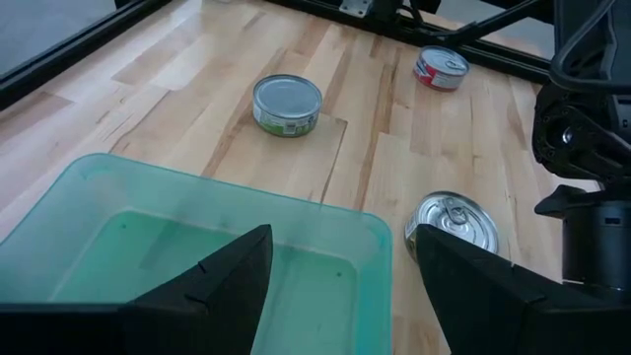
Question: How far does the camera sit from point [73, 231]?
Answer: That's 25.4 centimeters.

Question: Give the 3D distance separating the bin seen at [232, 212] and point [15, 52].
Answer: The distance is about 211.5 centimeters.

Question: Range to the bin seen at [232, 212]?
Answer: Maybe 27.9 centimeters.

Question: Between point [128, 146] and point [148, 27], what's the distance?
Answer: Roughly 25.8 centimeters.

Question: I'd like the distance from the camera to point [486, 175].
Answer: Point [486, 175] sits about 41.4 centimeters away.

